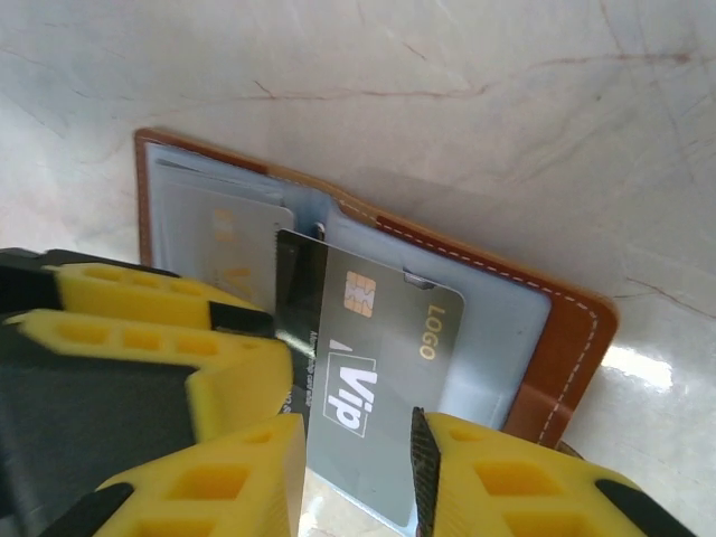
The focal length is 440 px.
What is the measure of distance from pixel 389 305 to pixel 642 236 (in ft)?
0.188

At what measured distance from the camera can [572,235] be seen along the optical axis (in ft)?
0.327

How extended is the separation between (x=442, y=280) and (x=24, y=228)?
235 millimetres

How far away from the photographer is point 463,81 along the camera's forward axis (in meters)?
0.099

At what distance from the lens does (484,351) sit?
102 mm

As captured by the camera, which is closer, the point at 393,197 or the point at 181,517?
the point at 181,517

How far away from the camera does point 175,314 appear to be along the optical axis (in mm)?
130

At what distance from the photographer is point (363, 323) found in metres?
0.116

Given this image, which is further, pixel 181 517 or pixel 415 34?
pixel 415 34

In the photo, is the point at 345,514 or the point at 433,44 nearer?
the point at 433,44

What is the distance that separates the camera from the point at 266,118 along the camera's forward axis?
12.9 centimetres

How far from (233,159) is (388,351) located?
3.05 inches

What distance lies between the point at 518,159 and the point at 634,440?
7.6cm

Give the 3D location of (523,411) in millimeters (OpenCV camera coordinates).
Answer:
(41, 34, 105)

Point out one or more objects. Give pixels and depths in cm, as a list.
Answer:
- grey credit card [380, 358]: 11.6 cm

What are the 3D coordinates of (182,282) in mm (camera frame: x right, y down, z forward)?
(-55, 4, 143)

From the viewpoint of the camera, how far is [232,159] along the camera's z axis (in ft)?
0.457

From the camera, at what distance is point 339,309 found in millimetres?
118
